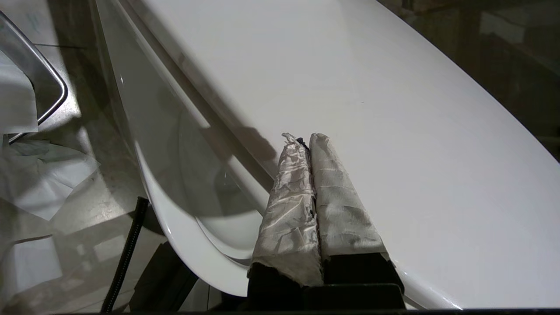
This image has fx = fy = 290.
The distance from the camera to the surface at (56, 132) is 64 centimeters.
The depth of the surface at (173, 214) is 39 centimeters.
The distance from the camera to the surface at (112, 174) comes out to 71 centimeters.
